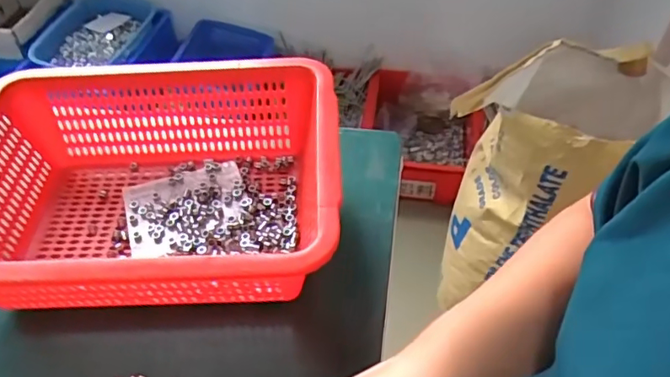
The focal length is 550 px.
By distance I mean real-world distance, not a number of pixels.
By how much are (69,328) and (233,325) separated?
12.8 cm

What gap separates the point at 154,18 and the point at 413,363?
5.787 ft

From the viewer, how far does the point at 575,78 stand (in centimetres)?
108.6

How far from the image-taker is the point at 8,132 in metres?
0.48

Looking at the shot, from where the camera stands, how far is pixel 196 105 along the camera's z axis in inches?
20.23

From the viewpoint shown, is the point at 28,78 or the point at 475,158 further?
the point at 475,158

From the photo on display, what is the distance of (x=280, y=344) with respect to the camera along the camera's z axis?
1.325 feet

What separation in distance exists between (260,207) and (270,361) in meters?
0.14

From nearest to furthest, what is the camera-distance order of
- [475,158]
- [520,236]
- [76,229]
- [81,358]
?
[81,358] < [76,229] < [520,236] < [475,158]

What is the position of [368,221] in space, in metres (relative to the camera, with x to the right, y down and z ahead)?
(0.030, 0.029, 0.487)

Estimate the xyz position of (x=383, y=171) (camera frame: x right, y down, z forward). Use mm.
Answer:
(46, -16, 524)

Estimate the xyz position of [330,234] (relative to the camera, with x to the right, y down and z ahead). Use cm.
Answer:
(-0.3, 2.9, 35.1)

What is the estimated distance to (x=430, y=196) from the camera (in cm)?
154.1

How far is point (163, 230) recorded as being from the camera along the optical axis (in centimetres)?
48.0

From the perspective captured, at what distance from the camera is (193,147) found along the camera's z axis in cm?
53.6

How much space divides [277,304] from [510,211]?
0.69 meters

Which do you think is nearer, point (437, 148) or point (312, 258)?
point (312, 258)

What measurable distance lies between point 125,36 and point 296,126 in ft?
4.65

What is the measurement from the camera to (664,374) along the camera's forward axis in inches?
8.13

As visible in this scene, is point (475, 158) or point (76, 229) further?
point (475, 158)

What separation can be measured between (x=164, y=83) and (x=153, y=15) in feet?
4.76

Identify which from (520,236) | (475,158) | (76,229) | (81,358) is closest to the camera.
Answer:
(81,358)

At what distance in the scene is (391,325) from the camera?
125.0 cm
